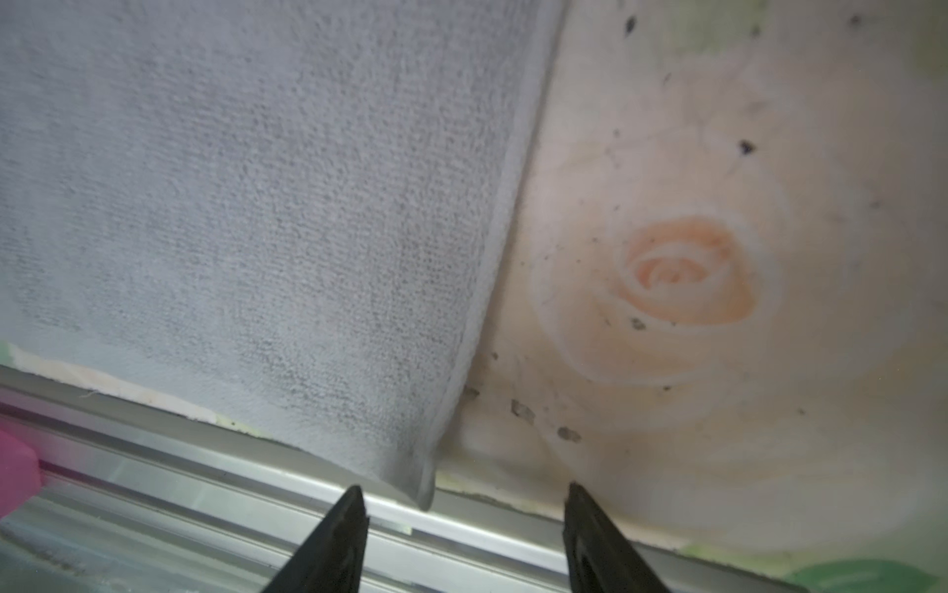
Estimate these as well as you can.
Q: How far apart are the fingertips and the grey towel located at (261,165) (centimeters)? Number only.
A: 10
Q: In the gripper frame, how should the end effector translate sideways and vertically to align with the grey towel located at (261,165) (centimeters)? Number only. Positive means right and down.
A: -5, -8
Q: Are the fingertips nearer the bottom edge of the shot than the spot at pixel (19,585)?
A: no
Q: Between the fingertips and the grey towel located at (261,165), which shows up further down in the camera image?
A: the fingertips
